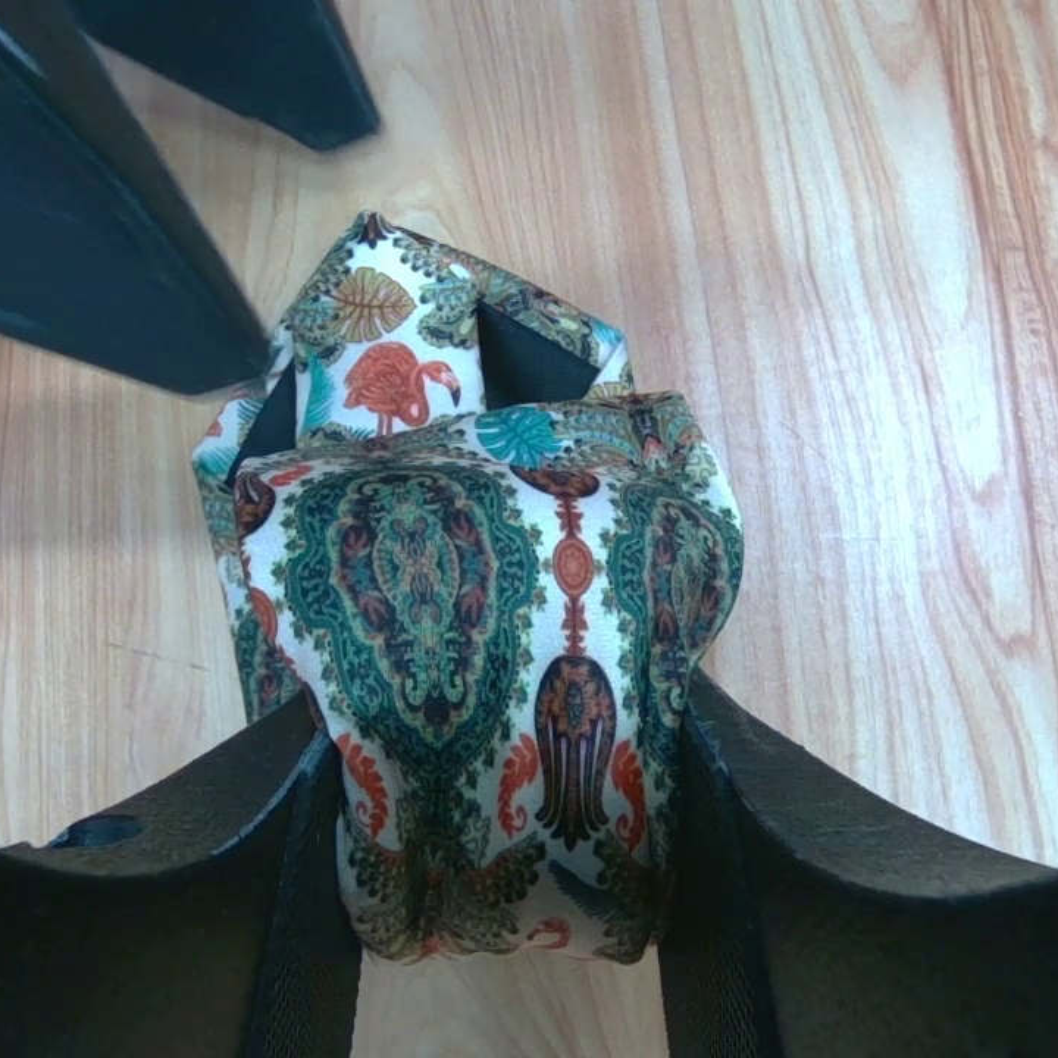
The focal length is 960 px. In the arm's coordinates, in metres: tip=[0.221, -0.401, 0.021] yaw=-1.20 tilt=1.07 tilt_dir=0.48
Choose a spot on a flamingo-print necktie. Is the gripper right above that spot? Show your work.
Flamingo-print necktie: pixel (468, 501)
Spot straight below the gripper: (518, 660)
Error right in the image ≈ 0.003 m
Error up in the image ≈ 0.015 m
Image right, in the arm's axes = (cos(yaw), sin(yaw)) = (cos(-1.20), sin(-1.20)) = (0.362, -0.932)
Image up, in the arm's axes = (-sin(yaw), cos(yaw)) = (0.932, 0.362)
Move = error right · image right + error up · image up = 0.003 · (0.362, -0.932) + 0.015 · (0.932, 0.362) = (0.015, 0.003) m
Target = tip + move = (0.221, -0.401) + (0.015, 0.003) = (0.236, -0.398) m
Distance to move = √(0.015² + 0.003²) = 0.015 m
Lined up (within 0.02 m)? 0.015 < 0.02, so yes
